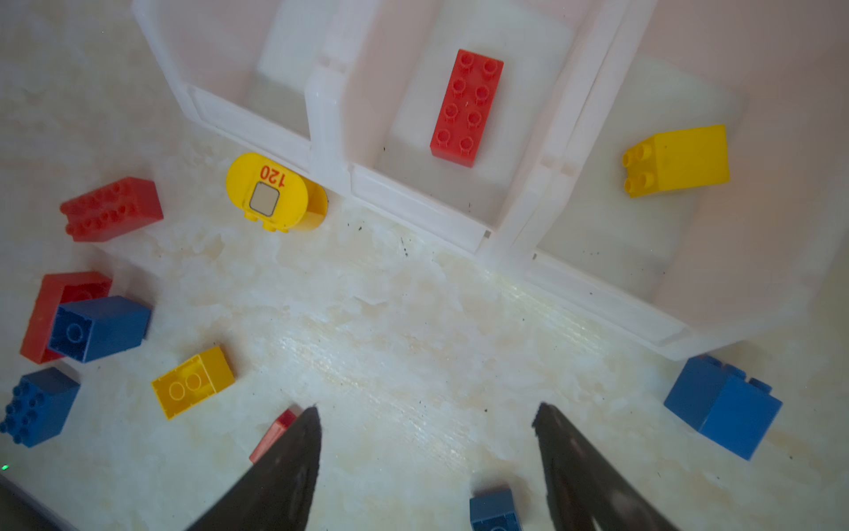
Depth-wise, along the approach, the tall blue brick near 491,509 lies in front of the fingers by 4.7 cm.
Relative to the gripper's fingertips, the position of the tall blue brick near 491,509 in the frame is lower.
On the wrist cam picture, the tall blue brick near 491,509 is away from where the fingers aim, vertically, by 15.5 cm down.
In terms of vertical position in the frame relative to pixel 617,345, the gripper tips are further down.
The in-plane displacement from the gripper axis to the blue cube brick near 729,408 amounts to 18.1 cm to the right and 6.9 cm down.
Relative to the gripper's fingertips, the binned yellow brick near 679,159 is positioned 14.9 cm to the right, 5.5 cm up and 11.4 cm forward.
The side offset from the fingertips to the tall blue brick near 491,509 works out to 4.5 cm to the right.
